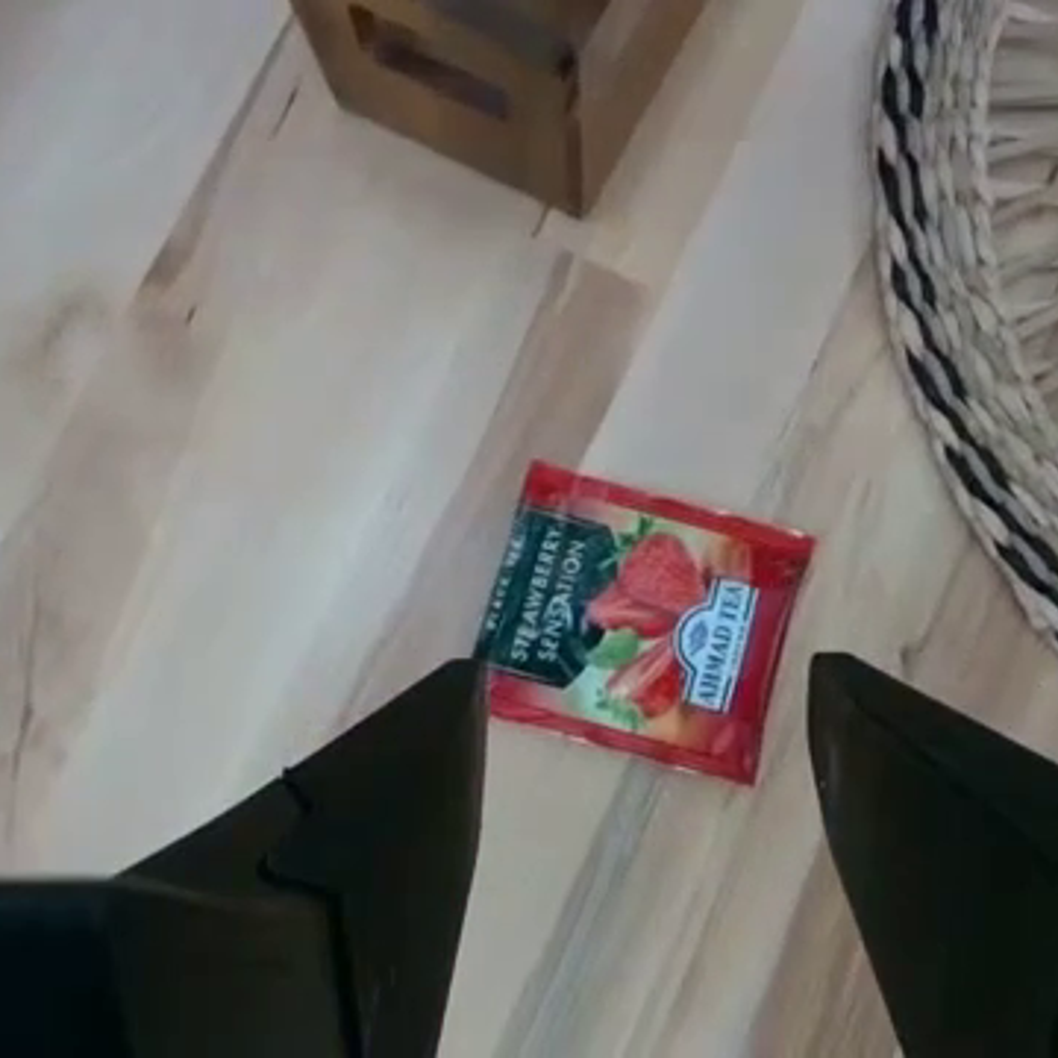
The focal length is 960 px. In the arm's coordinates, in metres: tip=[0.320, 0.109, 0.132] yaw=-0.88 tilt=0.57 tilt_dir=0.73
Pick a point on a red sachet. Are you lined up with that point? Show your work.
Red sachet: at (639, 615)
Going straight down, the gripper lands at: (622, 729)
Offset right in the image ≈ 0.005 m
Offset up in the image ≈ 0.028 m
Image right, in the arm's axes = (cos(yaw), sin(yaw)) = (cos(-0.88), sin(-0.88)) = (0.637, -0.771)
Image up, in the arm's axes = (-sin(yaw), cos(yaw)) = (0.771, 0.637)
Move = offset right × image right + offset up × image up = 0.005 × (0.637, -0.771) + 0.028 × (0.771, 0.637) = (0.025, 0.014) m
New position = tip + move = (0.320, 0.109) + (0.025, 0.014) = (0.345, 0.123) m
Length of the move = √(0.025² + 0.014²) = 0.029 m
Lined up (within 0.02 m)? 0.029 ≥ 0.02, so no
